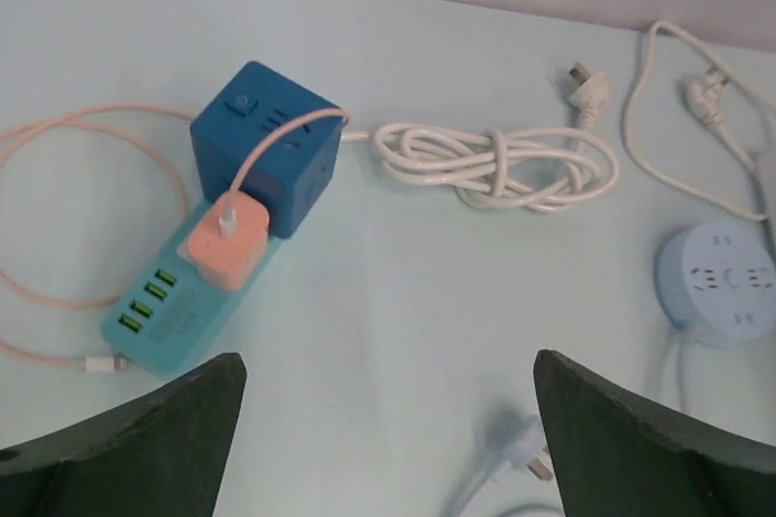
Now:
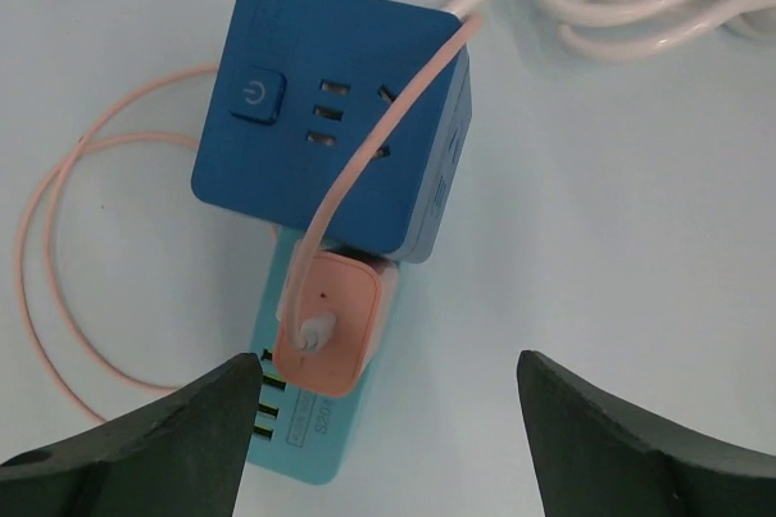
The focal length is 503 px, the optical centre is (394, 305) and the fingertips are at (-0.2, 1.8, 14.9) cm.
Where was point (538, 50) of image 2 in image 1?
[371, 178]
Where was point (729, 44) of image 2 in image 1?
[462, 206]
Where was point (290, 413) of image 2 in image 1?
[161, 317]
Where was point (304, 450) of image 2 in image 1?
[161, 345]
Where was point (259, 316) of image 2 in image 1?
[156, 256]
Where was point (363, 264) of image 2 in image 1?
[261, 204]
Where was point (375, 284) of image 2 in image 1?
[266, 216]
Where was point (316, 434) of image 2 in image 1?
[176, 335]
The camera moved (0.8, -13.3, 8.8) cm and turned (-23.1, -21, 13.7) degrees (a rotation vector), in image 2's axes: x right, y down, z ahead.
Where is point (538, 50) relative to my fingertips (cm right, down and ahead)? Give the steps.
Same point in image 1: (371, 178)
Lens distortion: small
With the camera's turn undone = (371, 178) rotated by (23.1, 21, -13.7) degrees = (510, -104)
Disparity in y = -104 - 50 = -154 px
Pixels from centre = -104 - 305 = -409 px
Depth = (focal length · move down - pixels from centre · move ahead) / disparity = (503 · (-13.3) - (-409) · 8.8) / (-154) = (-6689.9 - (-3599.2)) / (-154) = -3090.7 / (-154) = 20.1 cm
Right of the camera = (x - centre x) · depth / focal length = (538 - 394) · 20.1 / 503 = 5.8 cm
Down from the camera = (y - centre y) · depth / focal length = (50 - 305) · 20.1 / 503 = -10.2 cm
Offset = (right, down, depth) - fingertips = (5.8, -10.2, 20.1) - (-0.2, 1.8, 14.9) = (6.0, -12.0, 5.2) cm
If I closed now, would that point be between the fingertips? no
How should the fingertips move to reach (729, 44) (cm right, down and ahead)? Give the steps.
Same point in image 1: (462, 206)
Lens distortion: small
With the camera's turn undone = (462, 206) rotated by (23.1, 21, -13.7) degrees = (642, -118)
Disparity in y = -118 - 44 = -162 px
Pixels from centre = -118 - 305 = -423 px
Depth = (focal length · move down - pixels from centre · move ahead) / disparity = (503 · (-13.3) - (-423) · 8.8) / (-162) = (-6689.9 - (-3722.4)) / (-162) = -2967.5 / (-162) = 18.3 cm
Right of the camera ≈ 12.3 cm
Down from the camera ≈ -9.6 cm
Offset = (right, down, depth) - fingertips = (12.3, -9.6, 18.3) - (-0.2, 1.8, 14.9) = (12.5, -11.4, 3.4) cm
If I closed now, would that point be between the fingertips? no
